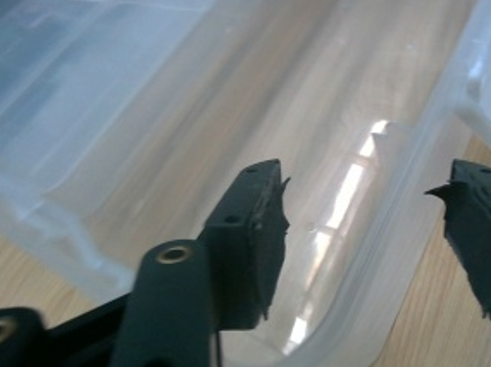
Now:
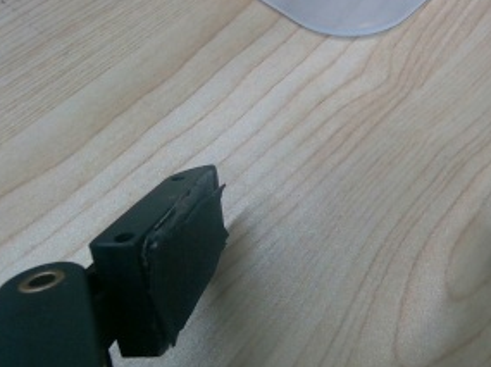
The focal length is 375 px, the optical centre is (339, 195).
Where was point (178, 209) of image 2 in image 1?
on the gripper
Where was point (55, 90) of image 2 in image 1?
out of view
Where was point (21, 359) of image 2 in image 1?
on the gripper
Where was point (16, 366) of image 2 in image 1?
on the gripper
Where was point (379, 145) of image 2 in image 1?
out of view
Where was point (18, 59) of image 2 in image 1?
out of view
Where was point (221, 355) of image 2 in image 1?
out of view
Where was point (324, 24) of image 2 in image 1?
out of view
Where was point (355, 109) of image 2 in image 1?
out of view
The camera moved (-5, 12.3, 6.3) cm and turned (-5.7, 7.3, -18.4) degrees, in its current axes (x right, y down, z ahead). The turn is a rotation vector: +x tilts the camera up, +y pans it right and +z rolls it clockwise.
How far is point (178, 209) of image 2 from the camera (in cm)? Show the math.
In image 1: it moves with the camera, so can't triangulate
Depth by eye: about 7.2 cm
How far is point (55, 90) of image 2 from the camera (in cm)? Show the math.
In image 1: out of view, so can't triangulate
Depth by eye: about 12.3 cm
